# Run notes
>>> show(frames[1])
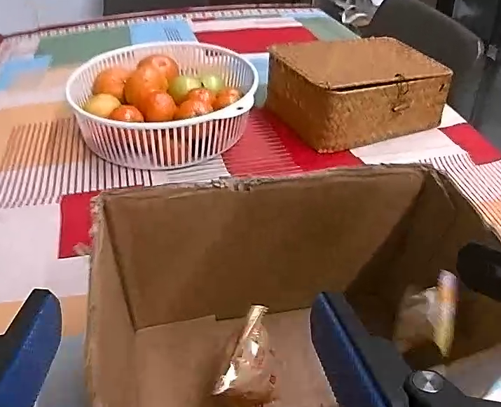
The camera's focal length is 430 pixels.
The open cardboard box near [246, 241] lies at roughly 29.0 centimetres from the camera.
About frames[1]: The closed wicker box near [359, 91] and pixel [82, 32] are 72.9 centimetres apart.
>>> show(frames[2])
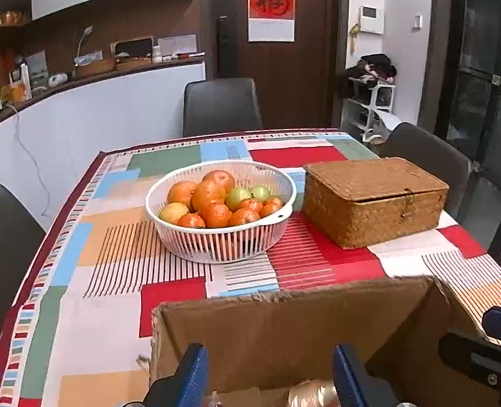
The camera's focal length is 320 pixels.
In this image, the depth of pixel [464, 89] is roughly 142.4 centimetres.
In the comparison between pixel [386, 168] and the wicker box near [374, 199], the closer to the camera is the wicker box near [374, 199].
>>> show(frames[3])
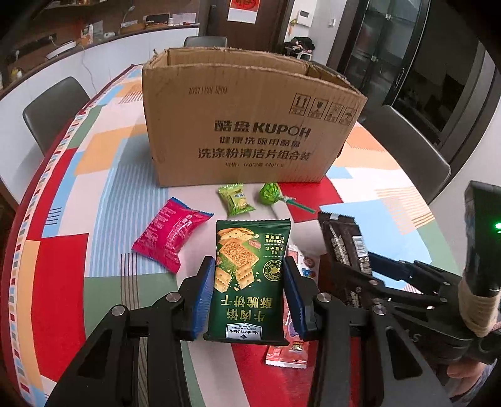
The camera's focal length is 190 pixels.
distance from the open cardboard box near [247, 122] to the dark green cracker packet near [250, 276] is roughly 13.8 centimetres
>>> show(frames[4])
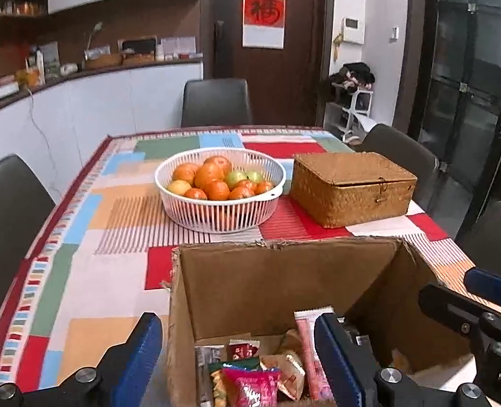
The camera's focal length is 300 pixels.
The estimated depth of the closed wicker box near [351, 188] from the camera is 51.9 centimetres.
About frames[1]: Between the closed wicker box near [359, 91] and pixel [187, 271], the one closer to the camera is pixel [187, 271].
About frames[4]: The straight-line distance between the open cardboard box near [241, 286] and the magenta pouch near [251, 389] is 10.1 centimetres.
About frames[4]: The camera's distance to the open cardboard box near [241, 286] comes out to 27.8 centimetres.
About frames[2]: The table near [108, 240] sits 55.6 centimetres from the camera.
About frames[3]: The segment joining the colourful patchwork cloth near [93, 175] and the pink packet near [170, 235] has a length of 19.1 centimetres.
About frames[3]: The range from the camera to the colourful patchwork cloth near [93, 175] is 22.0 centimetres.
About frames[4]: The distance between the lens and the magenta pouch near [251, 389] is 22.8 centimetres.
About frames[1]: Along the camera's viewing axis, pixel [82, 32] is 92.3 centimetres out.
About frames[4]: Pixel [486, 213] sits 54.5 centimetres from the camera.
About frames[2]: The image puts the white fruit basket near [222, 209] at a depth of 47.7 centimetres.
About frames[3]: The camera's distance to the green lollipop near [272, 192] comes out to 22.3 centimetres.
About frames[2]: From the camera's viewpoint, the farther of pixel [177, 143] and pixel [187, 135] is pixel [187, 135].
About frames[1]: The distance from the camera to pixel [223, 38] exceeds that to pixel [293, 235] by 58.6 centimetres.
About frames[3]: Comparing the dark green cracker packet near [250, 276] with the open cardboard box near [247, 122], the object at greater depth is the open cardboard box.
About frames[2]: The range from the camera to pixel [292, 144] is 98.3 centimetres.
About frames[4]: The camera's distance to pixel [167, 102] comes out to 179.2 centimetres.
